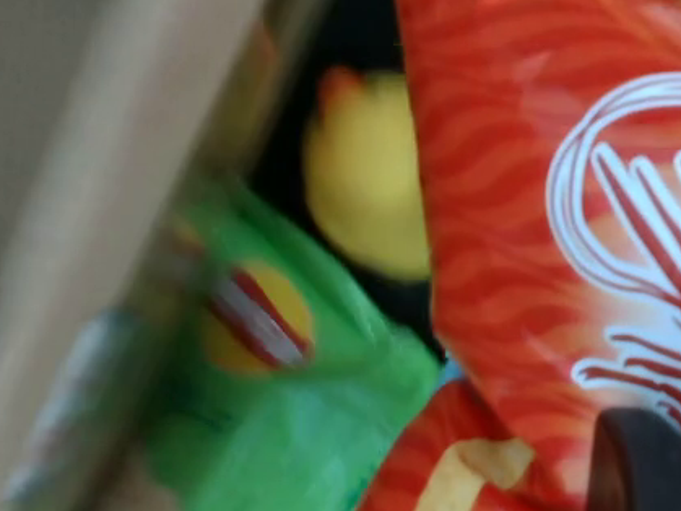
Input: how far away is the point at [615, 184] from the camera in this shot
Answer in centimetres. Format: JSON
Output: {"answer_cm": 12.0}
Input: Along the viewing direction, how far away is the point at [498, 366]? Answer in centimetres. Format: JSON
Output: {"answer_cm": 12.6}
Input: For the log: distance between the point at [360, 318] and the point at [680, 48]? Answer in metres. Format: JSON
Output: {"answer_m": 0.185}
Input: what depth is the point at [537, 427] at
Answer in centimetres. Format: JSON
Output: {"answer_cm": 12.3}
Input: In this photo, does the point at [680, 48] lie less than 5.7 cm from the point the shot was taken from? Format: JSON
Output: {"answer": false}
